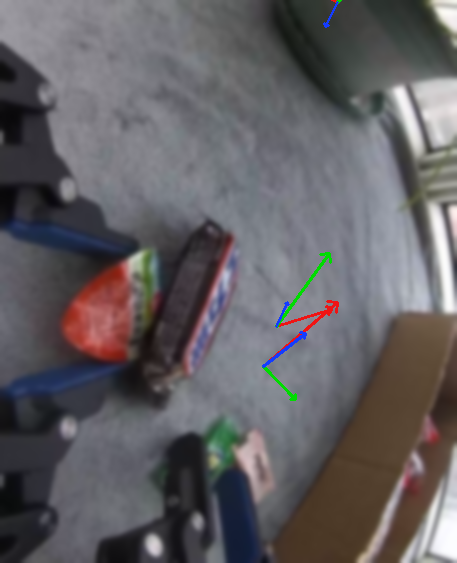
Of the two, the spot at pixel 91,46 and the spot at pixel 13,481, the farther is the spot at pixel 91,46.
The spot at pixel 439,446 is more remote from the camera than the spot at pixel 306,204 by eighty millimetres.
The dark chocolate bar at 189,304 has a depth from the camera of one hundred thirteen millimetres.
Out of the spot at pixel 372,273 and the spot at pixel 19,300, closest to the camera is the spot at pixel 19,300.
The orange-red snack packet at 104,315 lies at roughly ninety-seven millimetres from the camera.
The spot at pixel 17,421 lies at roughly sixty-one millimetres from the camera.
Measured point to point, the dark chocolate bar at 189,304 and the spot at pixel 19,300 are sixty-two millimetres apart.
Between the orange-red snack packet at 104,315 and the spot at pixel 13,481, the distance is fifty-eight millimetres.
